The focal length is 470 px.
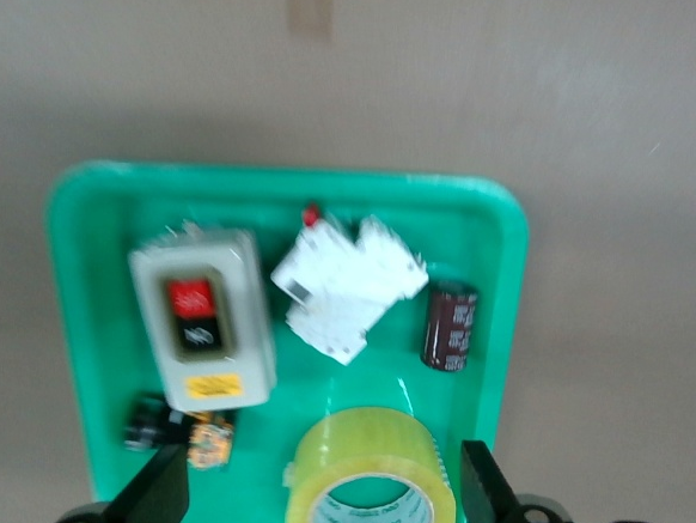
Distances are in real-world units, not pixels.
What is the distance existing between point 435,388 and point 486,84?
19.7 centimetres

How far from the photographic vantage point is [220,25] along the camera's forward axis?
247 millimetres

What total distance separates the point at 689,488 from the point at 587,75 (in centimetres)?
33.0

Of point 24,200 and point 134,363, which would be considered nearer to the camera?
point 24,200

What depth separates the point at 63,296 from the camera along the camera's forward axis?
261mm

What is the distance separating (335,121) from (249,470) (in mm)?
254

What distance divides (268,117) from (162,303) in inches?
4.58

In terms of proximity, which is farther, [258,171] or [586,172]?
[586,172]

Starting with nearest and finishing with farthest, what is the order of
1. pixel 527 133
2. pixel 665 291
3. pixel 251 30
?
1. pixel 251 30
2. pixel 527 133
3. pixel 665 291

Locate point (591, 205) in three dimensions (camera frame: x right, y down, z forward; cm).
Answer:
(15.0, -3.5, 28.3)

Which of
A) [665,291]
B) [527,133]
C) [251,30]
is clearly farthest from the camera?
[665,291]

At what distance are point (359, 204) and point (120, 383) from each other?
0.189 meters

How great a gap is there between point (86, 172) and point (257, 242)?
9.7cm

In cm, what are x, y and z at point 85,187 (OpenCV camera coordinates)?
(-13.8, -3.9, 24.6)

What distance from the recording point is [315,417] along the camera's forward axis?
0.325 meters

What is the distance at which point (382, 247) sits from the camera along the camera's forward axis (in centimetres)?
25.2

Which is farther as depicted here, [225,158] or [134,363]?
[134,363]

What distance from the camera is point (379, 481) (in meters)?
0.344

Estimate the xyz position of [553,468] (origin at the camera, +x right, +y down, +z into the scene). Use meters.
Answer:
(0.157, 0.159, 0.345)

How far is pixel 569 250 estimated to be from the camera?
0.956ft

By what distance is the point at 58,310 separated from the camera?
0.294 metres

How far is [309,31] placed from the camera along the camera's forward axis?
24.9 centimetres

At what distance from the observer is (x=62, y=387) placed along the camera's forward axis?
1.023ft
